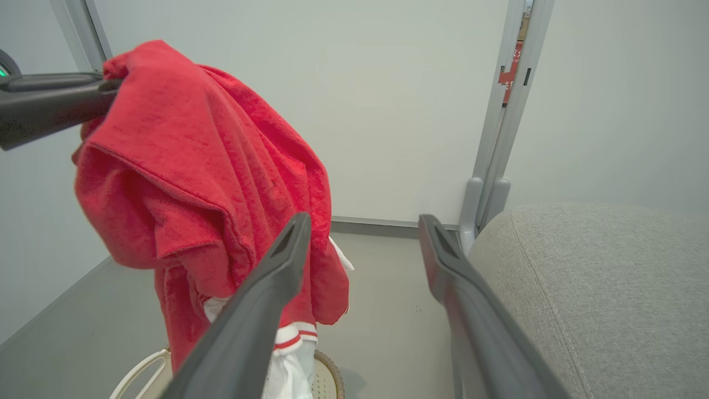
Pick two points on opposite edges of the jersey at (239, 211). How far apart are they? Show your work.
Physical size ~ 14.4 cm
Edge pixels: (138, 269), (323, 165)
Size in the image = sqrt((323 - 138)**2 + (269 - 165)**2) = 212 px
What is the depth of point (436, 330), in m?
0.593
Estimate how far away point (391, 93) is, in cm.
63.6
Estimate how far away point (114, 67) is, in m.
0.145
